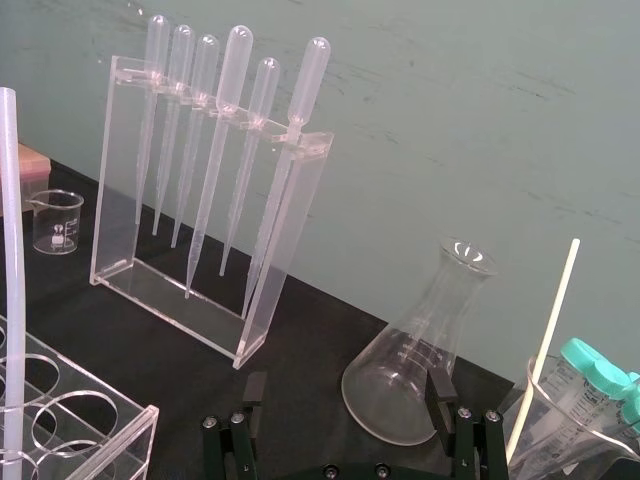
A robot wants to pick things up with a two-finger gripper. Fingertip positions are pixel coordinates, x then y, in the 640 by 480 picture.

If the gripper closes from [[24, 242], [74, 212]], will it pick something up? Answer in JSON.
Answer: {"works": true}

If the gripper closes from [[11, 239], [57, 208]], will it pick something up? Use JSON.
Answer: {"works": true}

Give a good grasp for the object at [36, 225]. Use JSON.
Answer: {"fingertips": [[14, 226], [94, 229]]}

